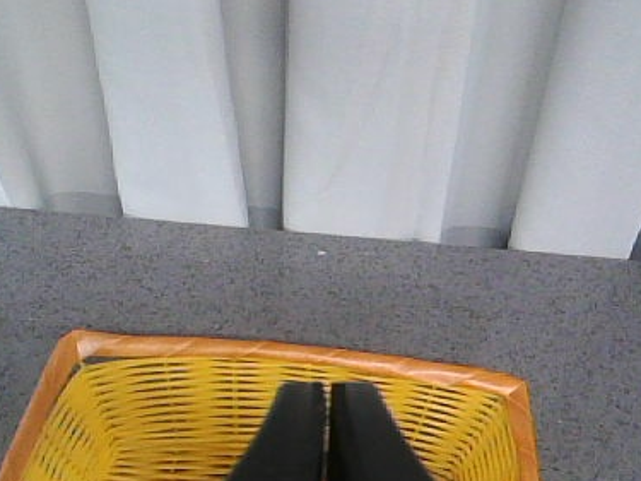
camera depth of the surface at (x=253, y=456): 0.09m
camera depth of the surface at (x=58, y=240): 0.66m
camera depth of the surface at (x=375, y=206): 0.65m
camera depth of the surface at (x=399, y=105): 0.57m
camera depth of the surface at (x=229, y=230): 0.67m
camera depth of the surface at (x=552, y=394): 0.58m
